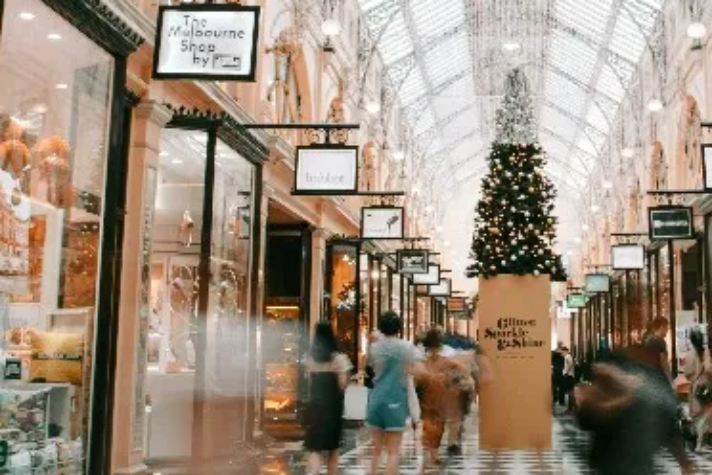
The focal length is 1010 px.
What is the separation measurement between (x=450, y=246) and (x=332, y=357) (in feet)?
135

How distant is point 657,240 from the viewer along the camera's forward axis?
16.3m

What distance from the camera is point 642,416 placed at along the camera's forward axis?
4310mm

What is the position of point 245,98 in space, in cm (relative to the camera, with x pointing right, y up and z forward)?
(-141, 181, 1340)

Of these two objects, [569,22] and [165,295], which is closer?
[165,295]

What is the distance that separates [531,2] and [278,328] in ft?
44.8

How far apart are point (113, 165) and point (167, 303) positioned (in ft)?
10.2

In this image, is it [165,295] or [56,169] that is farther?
[165,295]

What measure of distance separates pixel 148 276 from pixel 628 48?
18717 millimetres

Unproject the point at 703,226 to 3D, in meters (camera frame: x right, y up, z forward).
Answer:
(5.52, 0.14, 15.62)

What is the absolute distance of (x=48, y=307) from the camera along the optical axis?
701 centimetres

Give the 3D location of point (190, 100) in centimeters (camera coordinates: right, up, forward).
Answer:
(-171, 145, 1087)

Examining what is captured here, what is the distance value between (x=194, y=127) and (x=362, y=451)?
5.28 meters

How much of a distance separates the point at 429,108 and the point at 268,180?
74.1 ft

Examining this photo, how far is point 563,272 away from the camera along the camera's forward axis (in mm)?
14950

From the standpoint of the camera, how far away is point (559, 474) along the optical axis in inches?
421

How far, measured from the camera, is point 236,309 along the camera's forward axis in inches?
473

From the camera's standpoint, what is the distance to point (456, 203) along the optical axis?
161 feet

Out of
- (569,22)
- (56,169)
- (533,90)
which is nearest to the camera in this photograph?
(56,169)

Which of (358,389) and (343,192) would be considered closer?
(343,192)

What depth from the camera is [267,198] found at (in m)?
14.5

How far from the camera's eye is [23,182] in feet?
21.6

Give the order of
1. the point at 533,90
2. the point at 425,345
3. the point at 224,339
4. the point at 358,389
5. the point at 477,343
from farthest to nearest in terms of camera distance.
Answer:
the point at 533,90 → the point at 358,389 → the point at 477,343 → the point at 425,345 → the point at 224,339
